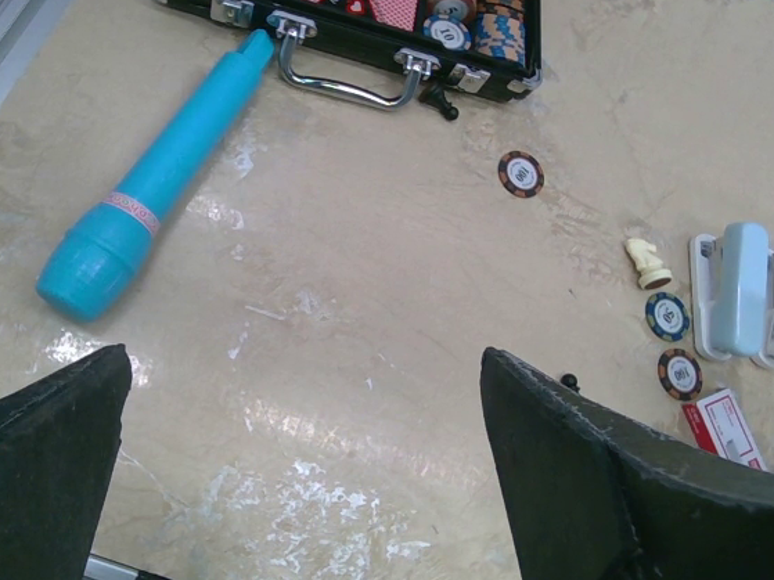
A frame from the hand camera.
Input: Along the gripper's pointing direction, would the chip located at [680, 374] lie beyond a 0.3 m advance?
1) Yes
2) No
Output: 2)
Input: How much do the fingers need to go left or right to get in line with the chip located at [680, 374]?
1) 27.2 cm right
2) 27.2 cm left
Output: 1)
